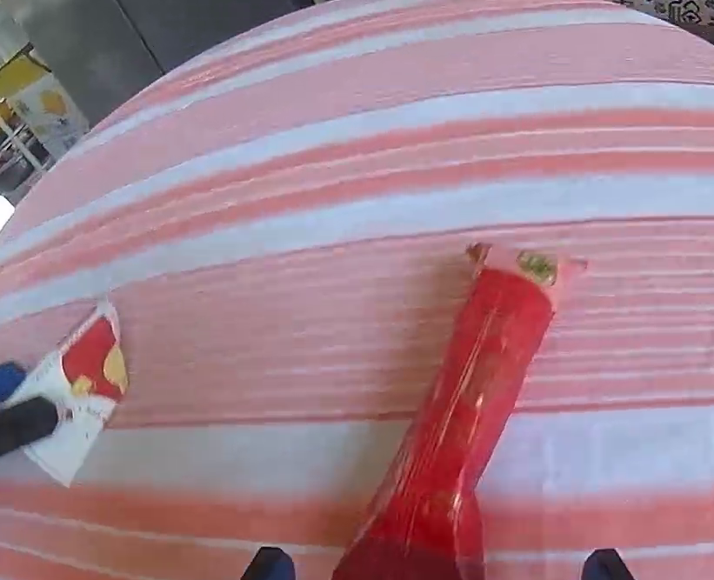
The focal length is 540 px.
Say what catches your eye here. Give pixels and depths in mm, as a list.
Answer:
- long red snack wrapper [471, 436]: 130 mm
- cup [84, 393]: 209 mm

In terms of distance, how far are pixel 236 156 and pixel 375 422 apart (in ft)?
0.647

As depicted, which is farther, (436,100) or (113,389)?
(436,100)

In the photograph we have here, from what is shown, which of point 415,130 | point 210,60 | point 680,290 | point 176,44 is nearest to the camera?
point 680,290

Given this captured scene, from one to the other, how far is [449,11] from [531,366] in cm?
29.3

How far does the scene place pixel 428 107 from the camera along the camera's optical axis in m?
0.266

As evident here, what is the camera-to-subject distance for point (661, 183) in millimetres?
186

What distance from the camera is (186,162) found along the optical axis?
32.3 centimetres

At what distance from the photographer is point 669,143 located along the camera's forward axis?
0.199 metres

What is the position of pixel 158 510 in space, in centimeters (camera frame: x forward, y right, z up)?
(17.7, -7.8, -7.8)

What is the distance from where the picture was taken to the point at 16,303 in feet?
1.054

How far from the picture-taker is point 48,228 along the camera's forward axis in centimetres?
36.5

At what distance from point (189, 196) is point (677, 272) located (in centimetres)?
25.0

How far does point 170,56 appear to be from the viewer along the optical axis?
0.976 m

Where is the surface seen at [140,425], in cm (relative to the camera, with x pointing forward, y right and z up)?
(20.5, -9.3, -5.2)

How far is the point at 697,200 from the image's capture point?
17.6 centimetres

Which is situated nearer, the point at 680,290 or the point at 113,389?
the point at 680,290

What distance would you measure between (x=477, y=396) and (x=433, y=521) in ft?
0.116
